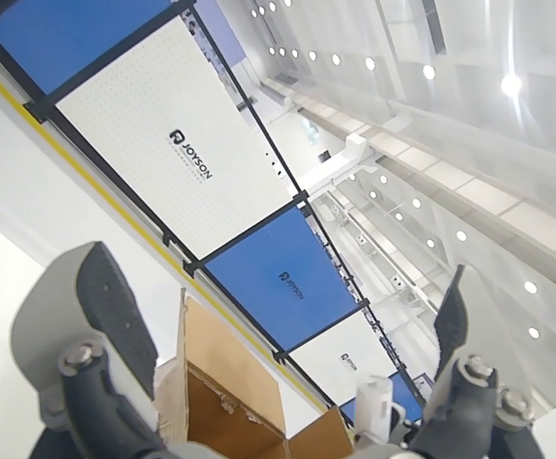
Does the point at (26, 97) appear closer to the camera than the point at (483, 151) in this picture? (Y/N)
Y.

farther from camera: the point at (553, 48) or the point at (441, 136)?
The point at (441, 136).

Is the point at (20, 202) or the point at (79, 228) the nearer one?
The point at (20, 202).

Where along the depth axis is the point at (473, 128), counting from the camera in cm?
882 cm.

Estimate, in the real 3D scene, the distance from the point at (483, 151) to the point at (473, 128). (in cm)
66 cm.

